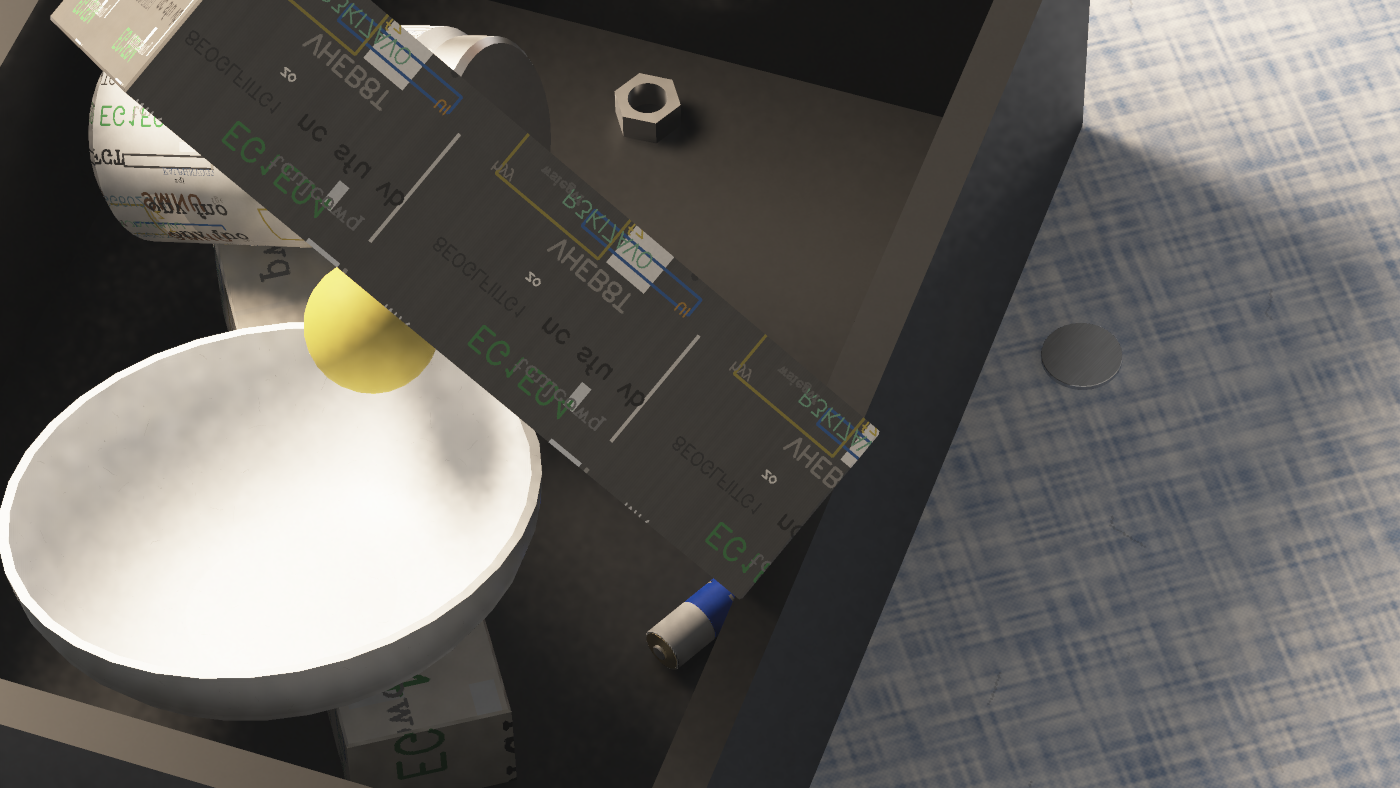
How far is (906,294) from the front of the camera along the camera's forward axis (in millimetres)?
1562

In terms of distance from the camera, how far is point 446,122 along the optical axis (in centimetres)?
139.0

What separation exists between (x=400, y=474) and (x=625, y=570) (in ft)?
0.267

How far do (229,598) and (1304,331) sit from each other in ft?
1.170

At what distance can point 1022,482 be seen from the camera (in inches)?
65.76

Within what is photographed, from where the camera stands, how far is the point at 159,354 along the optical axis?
1.612 meters

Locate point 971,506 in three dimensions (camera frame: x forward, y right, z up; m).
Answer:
(1.665, 0.083, -0.034)

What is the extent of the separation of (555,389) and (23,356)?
1.121 ft

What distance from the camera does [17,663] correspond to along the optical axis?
1631 millimetres

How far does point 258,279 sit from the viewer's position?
1.673m

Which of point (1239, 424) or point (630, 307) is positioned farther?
point (1239, 424)

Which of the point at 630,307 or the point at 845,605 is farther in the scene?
the point at 845,605

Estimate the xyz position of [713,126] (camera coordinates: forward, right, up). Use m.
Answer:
(1.757, 0.004, 0.087)

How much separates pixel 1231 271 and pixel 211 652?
1.189ft

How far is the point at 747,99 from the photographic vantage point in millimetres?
1764

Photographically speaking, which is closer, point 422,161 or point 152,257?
point 422,161

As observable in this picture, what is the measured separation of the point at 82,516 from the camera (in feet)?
5.235
